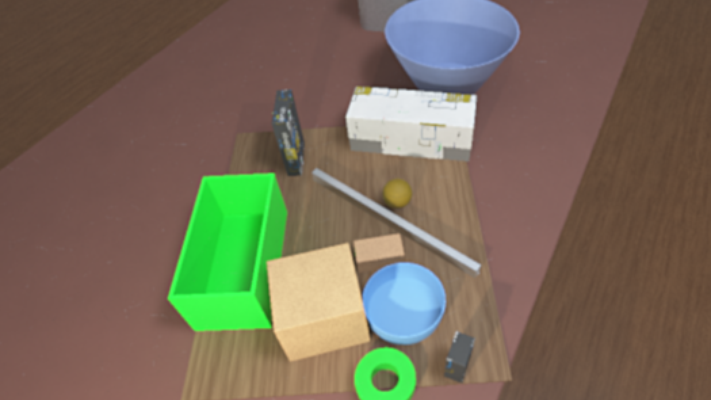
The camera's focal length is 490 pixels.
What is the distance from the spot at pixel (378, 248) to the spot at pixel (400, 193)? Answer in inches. Around 3.5 inches.
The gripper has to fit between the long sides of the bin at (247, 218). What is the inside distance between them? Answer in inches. Around 3.4 inches.
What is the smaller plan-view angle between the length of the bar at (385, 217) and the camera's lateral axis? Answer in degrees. Around 41°.
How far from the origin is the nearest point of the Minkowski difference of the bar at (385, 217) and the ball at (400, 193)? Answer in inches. Around 0.4 inches.
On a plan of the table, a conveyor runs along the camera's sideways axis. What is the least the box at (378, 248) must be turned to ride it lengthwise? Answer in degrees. Around 7°.
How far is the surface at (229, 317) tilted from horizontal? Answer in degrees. Around 90°.
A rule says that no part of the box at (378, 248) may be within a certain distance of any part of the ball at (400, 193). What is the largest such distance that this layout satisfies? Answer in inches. Around 2.0 inches.
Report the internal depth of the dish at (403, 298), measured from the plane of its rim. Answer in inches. Around 1.1 inches.
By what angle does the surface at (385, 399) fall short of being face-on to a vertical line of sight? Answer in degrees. Around 2°.
